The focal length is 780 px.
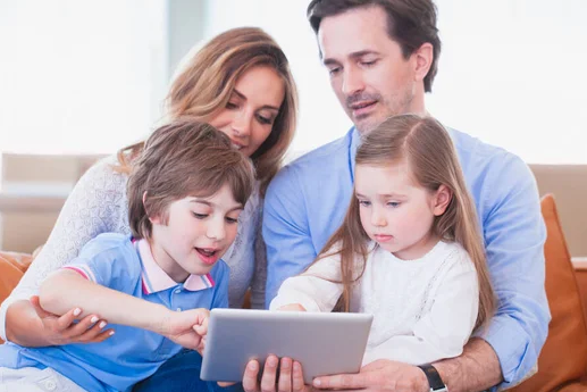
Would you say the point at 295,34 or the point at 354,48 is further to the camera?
the point at 295,34

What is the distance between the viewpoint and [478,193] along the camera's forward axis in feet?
6.16

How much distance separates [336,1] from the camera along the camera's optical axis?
76.9 inches

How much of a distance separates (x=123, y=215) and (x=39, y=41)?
269cm

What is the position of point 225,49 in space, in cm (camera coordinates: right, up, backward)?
(-17, 36, -191)

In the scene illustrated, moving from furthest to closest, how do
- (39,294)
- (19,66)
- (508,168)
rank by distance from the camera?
(19,66), (508,168), (39,294)

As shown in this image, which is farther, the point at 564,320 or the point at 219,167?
the point at 564,320

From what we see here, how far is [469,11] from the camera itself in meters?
4.23

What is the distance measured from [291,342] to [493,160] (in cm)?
79

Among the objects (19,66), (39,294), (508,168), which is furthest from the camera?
(19,66)

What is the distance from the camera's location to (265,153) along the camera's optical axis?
2.08m

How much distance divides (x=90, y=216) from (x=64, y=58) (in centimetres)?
268

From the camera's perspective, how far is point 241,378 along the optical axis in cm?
147

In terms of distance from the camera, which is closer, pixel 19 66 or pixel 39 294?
pixel 39 294

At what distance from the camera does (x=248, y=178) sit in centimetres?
163

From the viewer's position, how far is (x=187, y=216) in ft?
5.07

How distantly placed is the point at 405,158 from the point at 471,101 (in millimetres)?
2750

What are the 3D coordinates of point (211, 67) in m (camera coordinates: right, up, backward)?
(-0.20, 0.31, -1.88)

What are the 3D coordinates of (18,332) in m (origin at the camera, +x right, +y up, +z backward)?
(-0.54, -0.27, -1.53)

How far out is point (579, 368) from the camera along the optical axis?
196 cm

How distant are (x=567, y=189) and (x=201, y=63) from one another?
4.34 ft

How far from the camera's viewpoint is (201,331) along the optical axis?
1.40m

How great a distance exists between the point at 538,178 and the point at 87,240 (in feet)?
4.88
